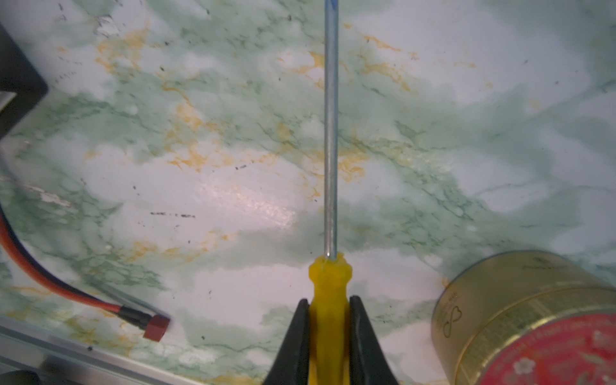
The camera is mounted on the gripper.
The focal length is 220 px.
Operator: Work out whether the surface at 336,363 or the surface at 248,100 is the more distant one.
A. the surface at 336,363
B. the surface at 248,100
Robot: B
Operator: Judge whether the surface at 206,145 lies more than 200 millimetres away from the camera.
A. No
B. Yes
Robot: A
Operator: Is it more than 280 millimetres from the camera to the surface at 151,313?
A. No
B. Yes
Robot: A
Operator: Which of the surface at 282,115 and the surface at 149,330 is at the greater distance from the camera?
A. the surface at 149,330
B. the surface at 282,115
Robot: A
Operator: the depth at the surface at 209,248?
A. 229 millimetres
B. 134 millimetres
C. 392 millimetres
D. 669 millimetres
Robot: B
